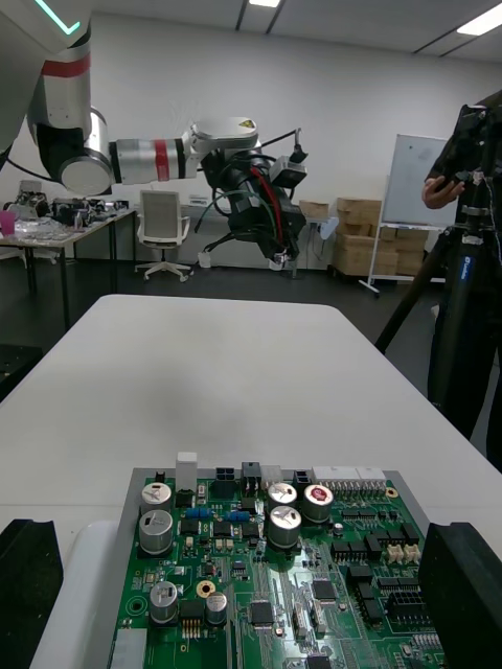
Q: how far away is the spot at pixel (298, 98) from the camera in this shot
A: 4.66 m
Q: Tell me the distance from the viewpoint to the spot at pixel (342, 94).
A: 4.68 m
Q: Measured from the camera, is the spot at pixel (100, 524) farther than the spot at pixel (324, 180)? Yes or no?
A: no
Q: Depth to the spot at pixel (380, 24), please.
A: 4.17 m
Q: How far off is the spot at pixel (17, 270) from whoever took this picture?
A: 4.41 m
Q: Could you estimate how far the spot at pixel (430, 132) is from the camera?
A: 4.85 m
